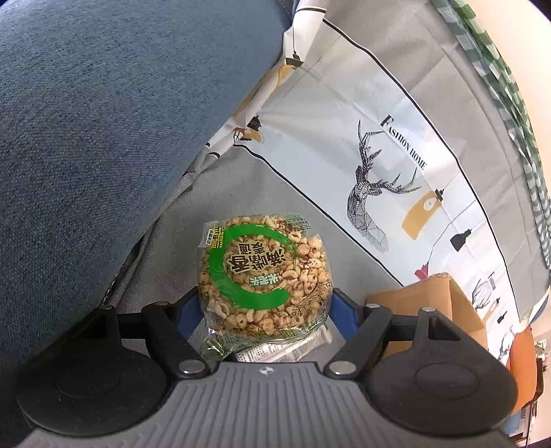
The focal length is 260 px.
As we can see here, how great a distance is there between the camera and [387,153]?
0.418 metres

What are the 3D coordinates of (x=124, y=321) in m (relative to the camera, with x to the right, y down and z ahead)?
(-0.056, 0.035, 0.084)

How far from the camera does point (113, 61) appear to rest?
0.067 meters

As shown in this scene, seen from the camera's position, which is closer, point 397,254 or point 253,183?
point 253,183

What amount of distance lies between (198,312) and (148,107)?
0.331 ft

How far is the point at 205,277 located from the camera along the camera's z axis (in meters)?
0.130

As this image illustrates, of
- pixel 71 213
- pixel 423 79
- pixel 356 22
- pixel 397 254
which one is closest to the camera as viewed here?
pixel 71 213

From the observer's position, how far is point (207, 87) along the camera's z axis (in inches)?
5.14

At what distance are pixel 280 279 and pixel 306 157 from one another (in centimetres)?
31.3

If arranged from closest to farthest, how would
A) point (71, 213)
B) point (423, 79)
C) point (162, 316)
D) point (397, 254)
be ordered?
point (71, 213) < point (162, 316) < point (423, 79) < point (397, 254)

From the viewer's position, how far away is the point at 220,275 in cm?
13.0

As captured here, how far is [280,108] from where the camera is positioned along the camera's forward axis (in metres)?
0.388

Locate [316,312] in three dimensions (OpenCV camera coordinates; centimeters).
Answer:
(2.6, 4.4, 12.9)

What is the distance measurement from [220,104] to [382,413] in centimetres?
18.1

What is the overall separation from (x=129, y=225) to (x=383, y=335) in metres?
0.107

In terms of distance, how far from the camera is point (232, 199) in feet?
0.930

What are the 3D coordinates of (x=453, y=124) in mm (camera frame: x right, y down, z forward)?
(370, -211, 378)

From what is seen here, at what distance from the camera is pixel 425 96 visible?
358 mm

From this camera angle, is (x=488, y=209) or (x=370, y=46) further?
(x=488, y=209)

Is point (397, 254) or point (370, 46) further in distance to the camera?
point (397, 254)

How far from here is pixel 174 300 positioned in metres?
0.198

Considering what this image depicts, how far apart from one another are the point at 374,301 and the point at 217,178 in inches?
10.77

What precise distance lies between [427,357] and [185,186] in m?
0.237
